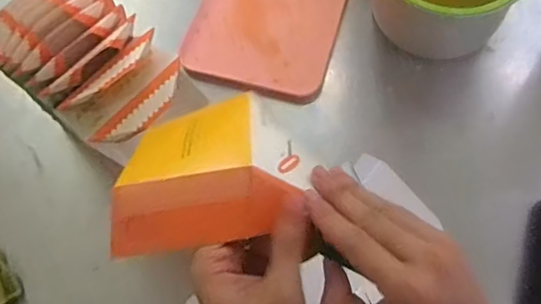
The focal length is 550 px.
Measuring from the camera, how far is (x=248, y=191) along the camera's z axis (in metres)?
0.367

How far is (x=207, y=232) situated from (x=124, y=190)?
59 millimetres

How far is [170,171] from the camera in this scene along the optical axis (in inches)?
14.48

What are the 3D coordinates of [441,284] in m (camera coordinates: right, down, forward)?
(0.104, 0.080, 0.329)

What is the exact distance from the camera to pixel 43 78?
0.484 m

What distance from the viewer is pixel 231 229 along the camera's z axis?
1.222 ft

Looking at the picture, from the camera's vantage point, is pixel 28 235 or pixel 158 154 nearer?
pixel 158 154

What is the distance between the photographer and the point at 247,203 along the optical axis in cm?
36.9

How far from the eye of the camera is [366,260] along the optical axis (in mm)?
337

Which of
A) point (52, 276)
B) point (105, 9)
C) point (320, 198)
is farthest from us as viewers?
point (52, 276)

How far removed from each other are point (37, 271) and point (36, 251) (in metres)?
0.024

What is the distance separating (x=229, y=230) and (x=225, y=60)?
50.3 cm

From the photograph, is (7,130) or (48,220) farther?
(7,130)

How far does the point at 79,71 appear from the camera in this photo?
0.479m

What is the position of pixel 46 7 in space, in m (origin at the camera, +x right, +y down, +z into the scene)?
(-0.188, -0.125, 0.487)

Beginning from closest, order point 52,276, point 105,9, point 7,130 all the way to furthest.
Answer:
1. point 105,9
2. point 52,276
3. point 7,130

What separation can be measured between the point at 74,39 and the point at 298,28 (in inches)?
17.13

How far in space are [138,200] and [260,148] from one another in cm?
8.4

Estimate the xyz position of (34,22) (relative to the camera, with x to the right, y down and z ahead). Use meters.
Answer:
(-0.196, -0.111, 0.484)

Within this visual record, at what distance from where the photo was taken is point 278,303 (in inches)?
13.85

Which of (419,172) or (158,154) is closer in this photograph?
(158,154)

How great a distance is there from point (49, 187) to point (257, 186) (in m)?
0.514

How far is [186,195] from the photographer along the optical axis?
1.202 feet
